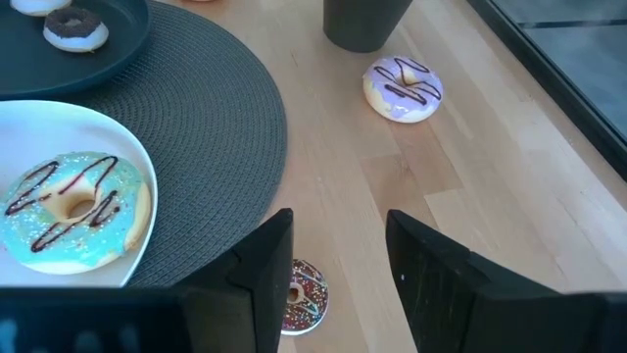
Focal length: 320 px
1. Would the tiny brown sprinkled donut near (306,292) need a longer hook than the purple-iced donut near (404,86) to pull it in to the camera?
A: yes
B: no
B: no
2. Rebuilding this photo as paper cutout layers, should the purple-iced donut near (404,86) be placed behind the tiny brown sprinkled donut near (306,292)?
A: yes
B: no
A: yes
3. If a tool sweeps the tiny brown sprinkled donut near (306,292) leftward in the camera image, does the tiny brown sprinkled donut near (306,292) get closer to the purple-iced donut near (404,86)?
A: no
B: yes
A: no
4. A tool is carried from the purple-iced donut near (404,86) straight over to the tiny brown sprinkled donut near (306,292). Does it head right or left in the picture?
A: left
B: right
A: left
